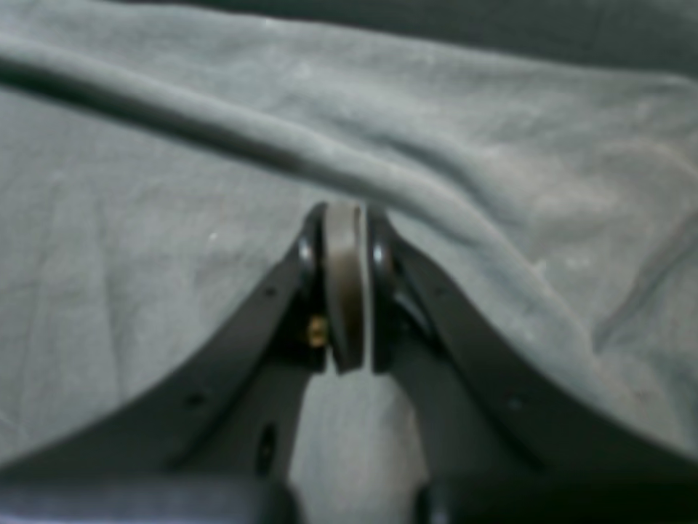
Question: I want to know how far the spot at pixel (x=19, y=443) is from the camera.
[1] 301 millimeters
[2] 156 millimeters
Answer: [2]

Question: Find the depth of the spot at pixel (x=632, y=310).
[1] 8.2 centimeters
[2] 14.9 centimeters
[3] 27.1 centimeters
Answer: [2]

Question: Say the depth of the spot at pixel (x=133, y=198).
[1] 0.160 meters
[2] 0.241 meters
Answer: [1]

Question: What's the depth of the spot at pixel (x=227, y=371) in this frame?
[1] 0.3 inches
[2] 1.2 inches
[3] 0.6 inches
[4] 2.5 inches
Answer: [4]

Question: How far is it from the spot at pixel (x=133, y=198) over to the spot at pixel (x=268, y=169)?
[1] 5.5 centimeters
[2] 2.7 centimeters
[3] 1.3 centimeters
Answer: [1]

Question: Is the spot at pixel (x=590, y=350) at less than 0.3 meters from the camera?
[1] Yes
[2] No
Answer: [1]

